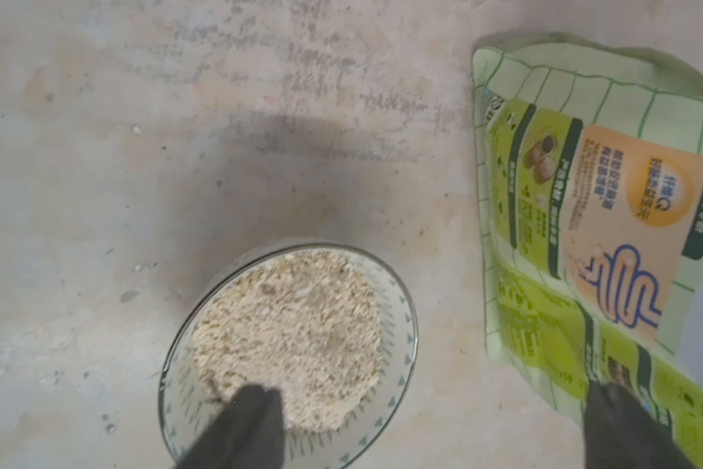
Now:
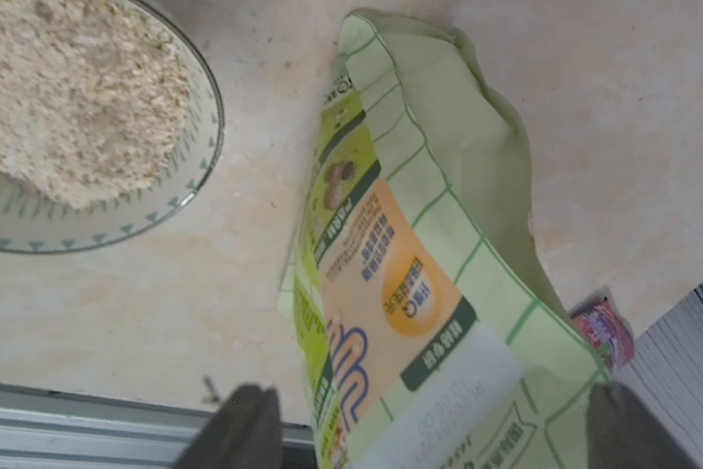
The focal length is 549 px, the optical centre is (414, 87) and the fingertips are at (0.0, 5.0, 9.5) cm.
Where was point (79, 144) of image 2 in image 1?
[328, 369]
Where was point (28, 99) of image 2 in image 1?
[282, 357]
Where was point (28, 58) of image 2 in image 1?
[272, 327]
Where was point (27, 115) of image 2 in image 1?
[284, 370]
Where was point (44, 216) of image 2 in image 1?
[318, 446]
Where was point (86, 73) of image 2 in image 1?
[312, 315]
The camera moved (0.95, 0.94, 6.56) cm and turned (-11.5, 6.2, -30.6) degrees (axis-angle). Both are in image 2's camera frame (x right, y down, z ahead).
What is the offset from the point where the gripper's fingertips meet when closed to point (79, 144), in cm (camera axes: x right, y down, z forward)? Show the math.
Match in image 1: (328, 369)
Lens distortion: small, but non-square pixels can throw off triangulation
Estimated depth: about 20.9 cm
Right of the camera: about -12.8 cm
Down from the camera: about 2.0 cm
From the fingertips = (right, down, depth) - fingertips = (-12.8, 2.0, 20.9) - (0.0, 5.0, 9.5) = (-12.8, -3.0, 11.4) cm
Would closing now pinch that exact spot? no
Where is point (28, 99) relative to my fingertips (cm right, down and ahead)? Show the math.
Match in image 1: (282, 357)
Lens distortion: small, but non-square pixels can throw off triangulation
Estimated depth: about 19.6 cm
Right of the camera = (x - centre x) * depth / focal length = (28 - 414) * 19.6 / 549 = -13.8 cm
Down from the camera = (y - centre y) * depth / focal length = (99 - 87) * 19.6 / 549 = 0.4 cm
From the fingertips = (right, down, depth) - fingertips = (-13.8, 0.4, 19.6) - (0.0, 5.0, 9.5) = (-13.8, -4.6, 10.1) cm
Would closing now pinch that exact spot? no
